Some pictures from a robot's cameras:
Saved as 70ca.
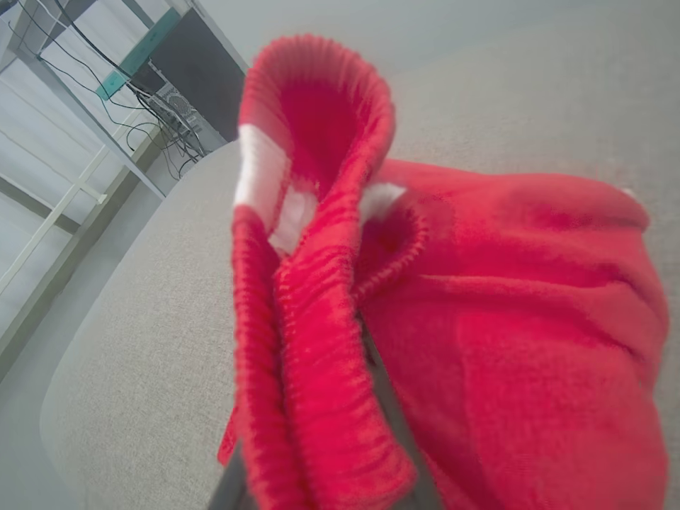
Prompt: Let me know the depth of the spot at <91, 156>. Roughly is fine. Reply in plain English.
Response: Roughly 149 centimeters from the viewpoint.

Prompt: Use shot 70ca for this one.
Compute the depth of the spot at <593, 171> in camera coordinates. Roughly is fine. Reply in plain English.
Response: I'd estimate 19 centimeters.

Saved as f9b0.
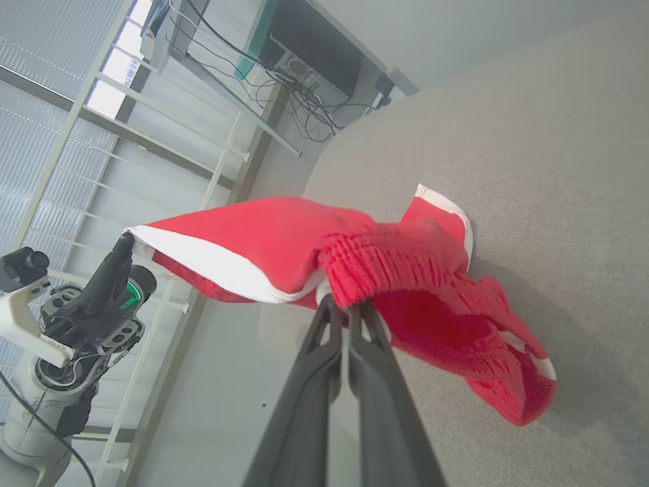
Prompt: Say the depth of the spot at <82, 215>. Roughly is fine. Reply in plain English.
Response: Looks like 178 centimeters.

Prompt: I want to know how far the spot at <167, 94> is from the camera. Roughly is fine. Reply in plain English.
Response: I'd estimate 183 centimeters.

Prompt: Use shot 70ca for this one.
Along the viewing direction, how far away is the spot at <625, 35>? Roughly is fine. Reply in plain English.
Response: Looks like 24 centimeters.

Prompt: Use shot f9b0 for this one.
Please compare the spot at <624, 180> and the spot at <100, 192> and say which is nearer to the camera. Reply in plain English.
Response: The spot at <624, 180>, by the look of it.

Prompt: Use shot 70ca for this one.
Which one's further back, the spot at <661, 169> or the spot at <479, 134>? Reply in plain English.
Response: the spot at <479, 134>

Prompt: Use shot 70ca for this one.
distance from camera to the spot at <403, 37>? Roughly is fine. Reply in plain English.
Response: Maybe 56 centimeters.

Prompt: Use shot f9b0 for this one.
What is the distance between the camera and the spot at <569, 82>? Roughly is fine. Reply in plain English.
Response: It's about 31 centimeters away.

